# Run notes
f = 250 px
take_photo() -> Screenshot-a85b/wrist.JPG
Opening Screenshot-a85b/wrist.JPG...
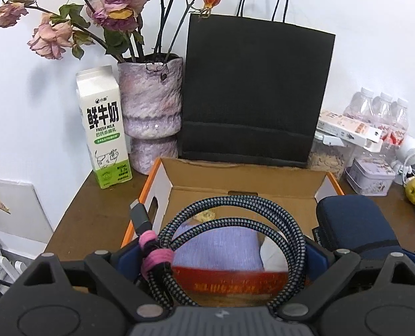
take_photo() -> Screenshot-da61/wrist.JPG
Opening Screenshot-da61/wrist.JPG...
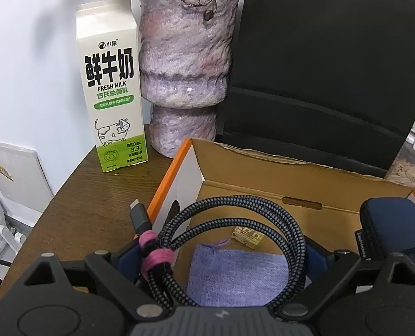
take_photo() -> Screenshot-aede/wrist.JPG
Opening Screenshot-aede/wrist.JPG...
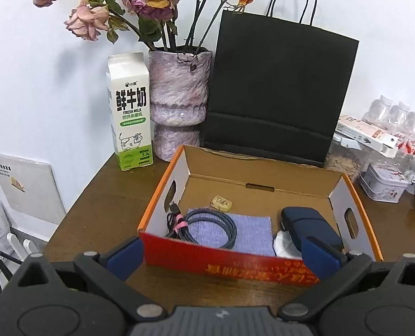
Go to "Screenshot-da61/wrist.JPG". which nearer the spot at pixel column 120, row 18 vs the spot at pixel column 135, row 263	The spot at pixel column 135, row 263.
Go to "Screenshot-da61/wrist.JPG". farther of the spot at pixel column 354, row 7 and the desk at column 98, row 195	The desk at column 98, row 195.
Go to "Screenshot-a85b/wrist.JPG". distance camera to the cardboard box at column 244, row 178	47 cm.
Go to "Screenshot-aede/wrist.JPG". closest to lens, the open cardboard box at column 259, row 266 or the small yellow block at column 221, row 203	The open cardboard box.
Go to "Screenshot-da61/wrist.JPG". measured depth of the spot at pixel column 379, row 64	22 cm.
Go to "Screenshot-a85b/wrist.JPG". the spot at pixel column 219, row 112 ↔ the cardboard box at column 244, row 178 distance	13 cm.
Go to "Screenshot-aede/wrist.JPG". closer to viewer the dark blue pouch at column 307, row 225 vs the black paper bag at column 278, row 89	The dark blue pouch.
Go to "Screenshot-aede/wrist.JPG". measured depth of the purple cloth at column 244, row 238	37 cm.
